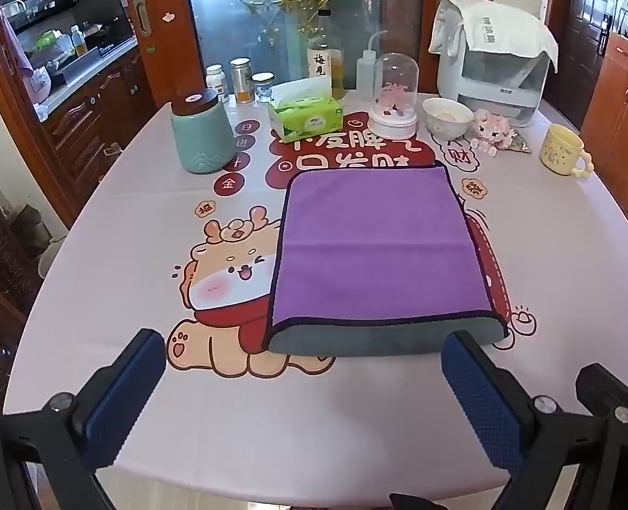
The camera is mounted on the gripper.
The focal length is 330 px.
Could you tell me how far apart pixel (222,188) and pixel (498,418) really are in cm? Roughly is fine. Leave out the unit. 55
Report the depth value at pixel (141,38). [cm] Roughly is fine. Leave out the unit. 70
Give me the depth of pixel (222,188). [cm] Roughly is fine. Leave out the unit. 55
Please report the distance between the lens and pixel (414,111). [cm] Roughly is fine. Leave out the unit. 62
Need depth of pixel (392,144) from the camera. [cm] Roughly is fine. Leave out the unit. 63
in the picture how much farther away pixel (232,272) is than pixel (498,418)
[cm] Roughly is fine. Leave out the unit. 37
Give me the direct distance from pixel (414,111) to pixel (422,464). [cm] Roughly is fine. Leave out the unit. 63
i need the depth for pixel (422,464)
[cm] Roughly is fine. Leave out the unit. 28
